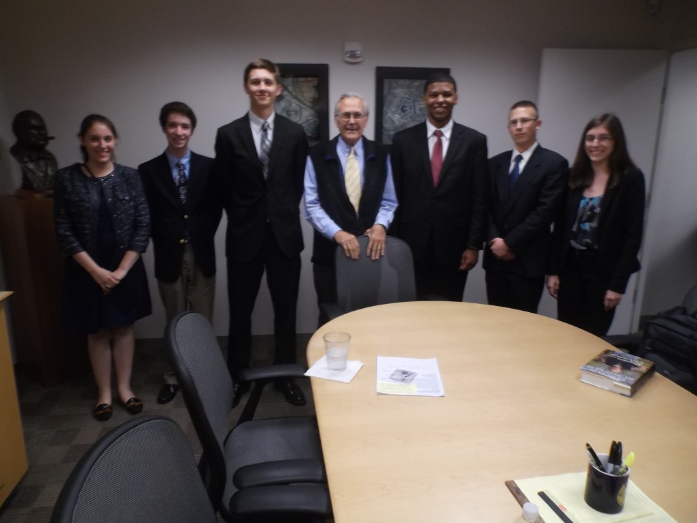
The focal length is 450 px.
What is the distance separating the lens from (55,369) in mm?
2842

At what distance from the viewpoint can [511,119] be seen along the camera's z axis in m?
2.52

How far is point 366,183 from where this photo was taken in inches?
100.0

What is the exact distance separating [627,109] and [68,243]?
13.0 ft

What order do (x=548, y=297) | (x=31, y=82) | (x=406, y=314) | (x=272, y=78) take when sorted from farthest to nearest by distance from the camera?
(x=548, y=297) > (x=31, y=82) > (x=272, y=78) > (x=406, y=314)

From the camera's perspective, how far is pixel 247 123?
247 cm

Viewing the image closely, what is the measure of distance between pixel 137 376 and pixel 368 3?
3108mm

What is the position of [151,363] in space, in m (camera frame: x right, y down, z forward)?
(-1.41, 0.73, 3.22)

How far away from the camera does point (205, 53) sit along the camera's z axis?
3.23 m

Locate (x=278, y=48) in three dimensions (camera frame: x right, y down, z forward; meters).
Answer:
(-0.51, -1.55, 3.28)

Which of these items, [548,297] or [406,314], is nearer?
[406,314]

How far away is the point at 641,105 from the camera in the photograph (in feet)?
11.5

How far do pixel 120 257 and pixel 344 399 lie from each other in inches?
66.1

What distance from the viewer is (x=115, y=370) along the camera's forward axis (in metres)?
2.80

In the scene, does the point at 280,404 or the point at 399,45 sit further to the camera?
the point at 399,45

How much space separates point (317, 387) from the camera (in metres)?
1.36

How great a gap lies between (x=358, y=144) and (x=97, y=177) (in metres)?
1.40

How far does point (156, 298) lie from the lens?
348 centimetres

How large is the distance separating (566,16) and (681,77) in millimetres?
1040

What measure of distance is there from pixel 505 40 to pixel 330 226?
2.25 m

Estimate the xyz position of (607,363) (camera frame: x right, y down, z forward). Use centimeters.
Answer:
(82, 32, 143)

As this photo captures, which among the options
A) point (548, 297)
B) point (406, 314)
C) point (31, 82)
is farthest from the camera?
point (548, 297)
